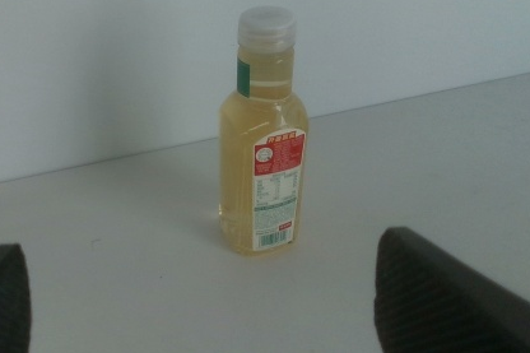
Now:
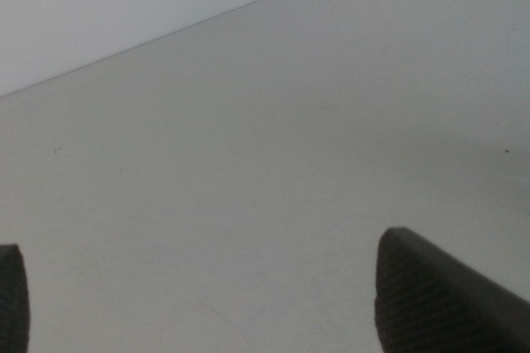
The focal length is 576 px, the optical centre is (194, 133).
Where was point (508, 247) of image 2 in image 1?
out of view
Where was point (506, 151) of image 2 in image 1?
out of view
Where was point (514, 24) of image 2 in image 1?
out of view
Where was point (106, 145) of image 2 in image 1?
[153, 248]
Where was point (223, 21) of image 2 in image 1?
hidden
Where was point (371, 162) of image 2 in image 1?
hidden
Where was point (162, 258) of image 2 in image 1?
out of view
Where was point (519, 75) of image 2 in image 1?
out of view
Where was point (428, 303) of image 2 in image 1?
on the gripper
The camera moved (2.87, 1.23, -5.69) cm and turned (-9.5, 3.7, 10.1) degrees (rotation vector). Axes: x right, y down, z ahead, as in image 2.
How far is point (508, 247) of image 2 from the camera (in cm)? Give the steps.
In image 1: out of view, so can't triangulate
Estimated depth ≈ 42.8 cm
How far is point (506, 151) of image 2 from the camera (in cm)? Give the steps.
In image 1: out of view, so can't triangulate
Estimated depth ≈ 49.6 cm
